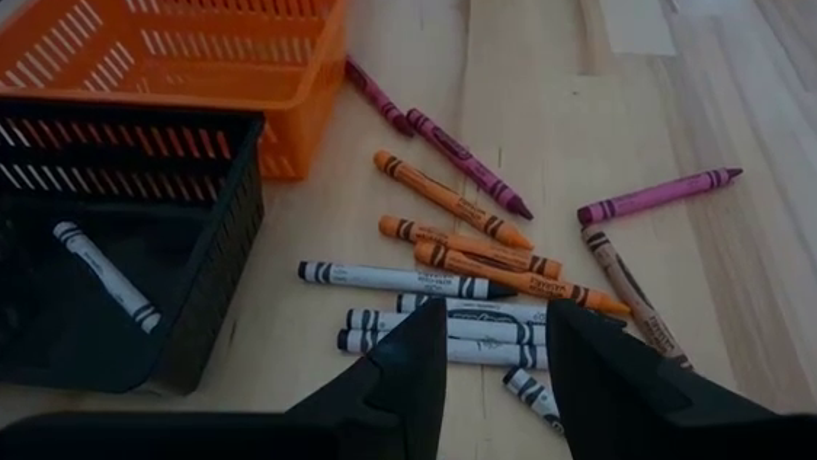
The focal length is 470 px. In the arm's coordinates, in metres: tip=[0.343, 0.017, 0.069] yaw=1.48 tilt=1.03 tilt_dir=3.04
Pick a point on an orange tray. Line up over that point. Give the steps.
Orange tray: pixel (223, 40)
Going straight down, the gripper lands at: (478, 420)
Error right in the image ~ -0.146 m
Error up in the image ~ 0.210 m
Image right, in the arm's axes = (cos(yaw), sin(yaw)) = (cos(1.48), sin(1.48)) = (0.091, 0.996)
Image up, in the arm's axes = (-sin(yaw), cos(yaw)) = (-0.996, 0.091)
Move = error right * image right + error up * image up = -0.146 * (0.091, 0.996) + 0.210 * (-0.996, 0.091) = (-0.222, -0.126) m
Target = tip + move = (0.343, 0.017) + (-0.222, -0.126) = (0.121, -0.109) m
Length of the move = sqrt((-0.222)**2 + (-0.126)**2) = 0.255 m
Lined up before moving (within 0.02 m)? 0.255 >= 0.02, so no
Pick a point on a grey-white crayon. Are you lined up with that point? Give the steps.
Grey-white crayon: pixel (524, 386)
Going straight down, the gripper lands at: (478, 420)
Error right in the image ~ 0.017 m
Error up in the image ~ 0.011 m
Image right, in the arm's axes = (cos(yaw), sin(yaw)) = (cos(1.48), sin(1.48)) = (0.091, 0.996)
Image up, in the arm's axes = (-sin(yaw), cos(yaw)) = (-0.996, 0.091)
Move = error right * image right + error up * image up = 0.017 * (0.091, 0.996) + 0.011 * (-0.996, 0.091) = (-0.009, 0.018) m
Target = tip + move = (0.343, 0.017) + (-0.009, 0.018) = (0.334, 0.035) m
Length of the move = sqrt((-0.009)**2 + 0.018**2) = 0.02012 m
Lined up (within 0.02 m)? 0.02012 >= 0.02, so no
